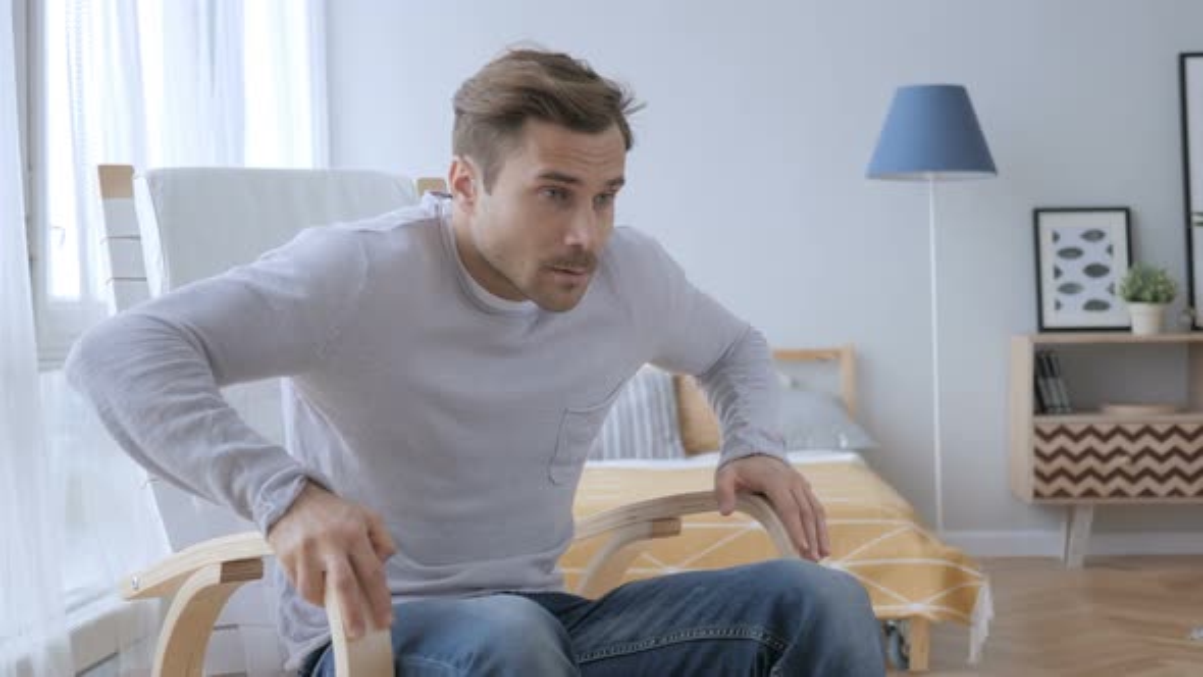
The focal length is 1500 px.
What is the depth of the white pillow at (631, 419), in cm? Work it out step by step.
Opposite edges: (589, 452), (684, 452)
True size ≈ 28.9 cm
Size in the image = 684 - 589 = 95 px
Distance = focal length × true size / size in the image = 1500 × 28.9 / 95 = 456.3 cm
